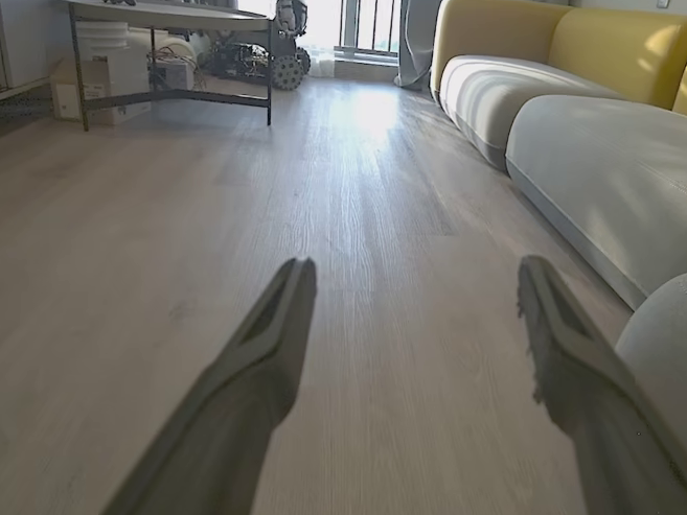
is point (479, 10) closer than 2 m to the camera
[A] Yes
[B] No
B
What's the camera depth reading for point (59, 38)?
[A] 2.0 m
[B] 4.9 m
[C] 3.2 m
A
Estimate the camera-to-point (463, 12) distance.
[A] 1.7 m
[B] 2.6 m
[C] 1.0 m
B
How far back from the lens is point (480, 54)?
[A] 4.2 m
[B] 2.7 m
B
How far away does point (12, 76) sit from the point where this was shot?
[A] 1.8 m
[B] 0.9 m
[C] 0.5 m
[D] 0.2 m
A
